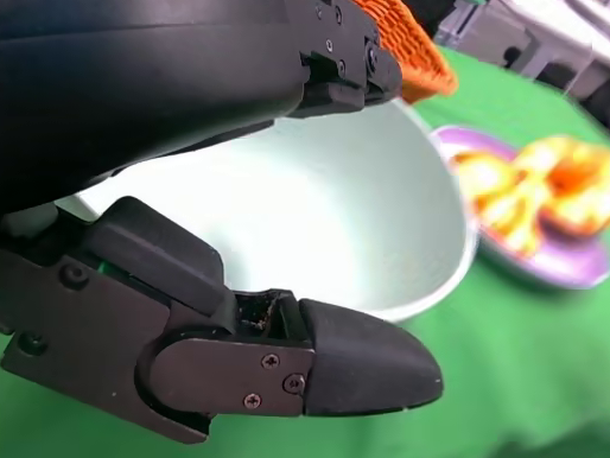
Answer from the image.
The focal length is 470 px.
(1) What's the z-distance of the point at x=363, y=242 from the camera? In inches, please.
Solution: approximately 10.6 in
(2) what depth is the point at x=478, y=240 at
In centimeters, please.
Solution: approximately 35.7 cm
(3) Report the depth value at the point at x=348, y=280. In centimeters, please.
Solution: approximately 25.5 cm
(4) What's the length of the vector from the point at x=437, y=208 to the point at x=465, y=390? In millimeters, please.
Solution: approximately 113 mm
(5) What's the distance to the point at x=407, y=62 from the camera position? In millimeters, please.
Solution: approximately 412 mm
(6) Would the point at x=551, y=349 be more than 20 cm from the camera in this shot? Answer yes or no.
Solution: yes
